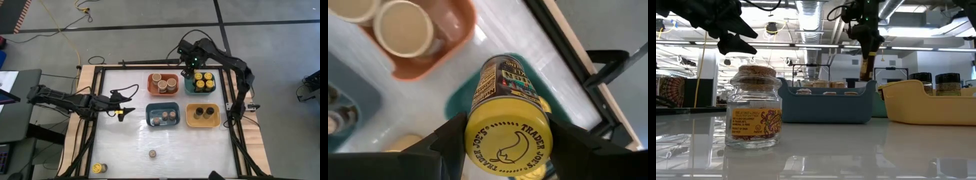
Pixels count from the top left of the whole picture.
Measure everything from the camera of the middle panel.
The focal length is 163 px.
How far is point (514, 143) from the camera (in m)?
0.08
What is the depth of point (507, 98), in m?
0.08
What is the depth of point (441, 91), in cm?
30.8
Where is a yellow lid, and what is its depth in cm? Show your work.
Pixel: (508, 137)
Edges: (465, 137), (552, 137)
Span in pixels = 552 - 465 = 87 px
Real span: about 4.4 cm
Distance = focal length * real span / span in pixels = 163 * 4.4 / 87 = 8.2 cm
